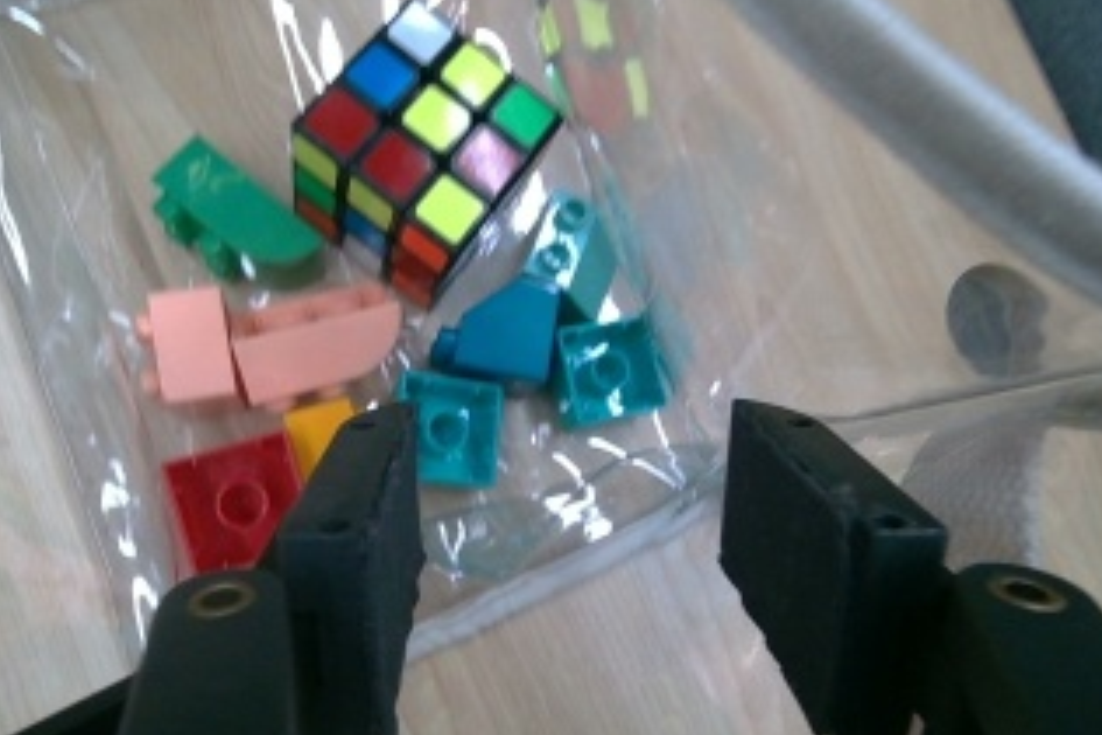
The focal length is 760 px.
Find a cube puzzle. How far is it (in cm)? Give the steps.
Pixel: (421, 138)
Endpoints: (342, 239), (486, 53)
Size in pixels = √((486 - 342)² + (239 - 53)²) = 235 px
Actual size ≈ 6.8 cm
Distance = focal length · actual size / size in pixels = 760 · 6.8 / 235 = 22.0 cm
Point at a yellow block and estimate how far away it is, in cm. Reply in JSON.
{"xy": [313, 414], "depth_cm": 21.3}
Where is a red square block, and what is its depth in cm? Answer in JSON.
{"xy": [236, 484], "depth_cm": 21.1}
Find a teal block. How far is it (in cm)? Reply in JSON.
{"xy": [575, 260], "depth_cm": 24.2}
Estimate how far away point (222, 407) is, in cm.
22.2
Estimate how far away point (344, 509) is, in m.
0.077
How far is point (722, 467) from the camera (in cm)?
27.4
